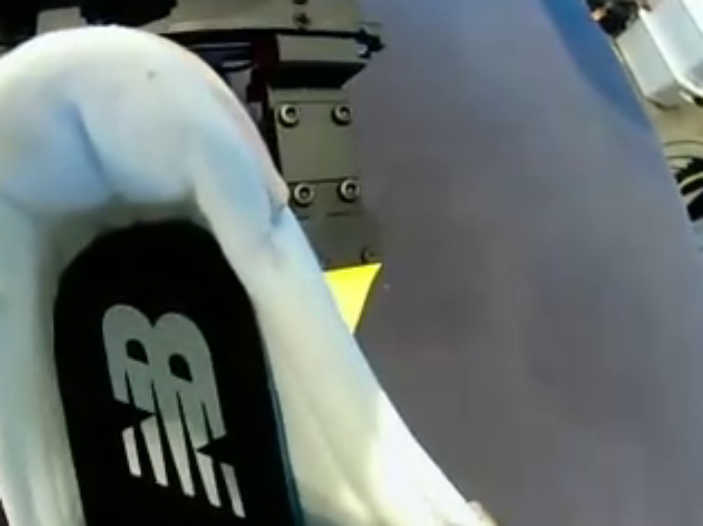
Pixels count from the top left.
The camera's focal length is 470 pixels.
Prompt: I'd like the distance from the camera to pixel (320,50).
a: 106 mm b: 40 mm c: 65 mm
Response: a

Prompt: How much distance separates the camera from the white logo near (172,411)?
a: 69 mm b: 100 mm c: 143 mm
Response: b

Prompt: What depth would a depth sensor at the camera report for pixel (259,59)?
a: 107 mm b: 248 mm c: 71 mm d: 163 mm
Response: a

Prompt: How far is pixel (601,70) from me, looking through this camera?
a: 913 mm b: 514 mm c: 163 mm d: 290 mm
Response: d

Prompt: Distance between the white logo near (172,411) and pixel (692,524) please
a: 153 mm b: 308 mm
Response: b

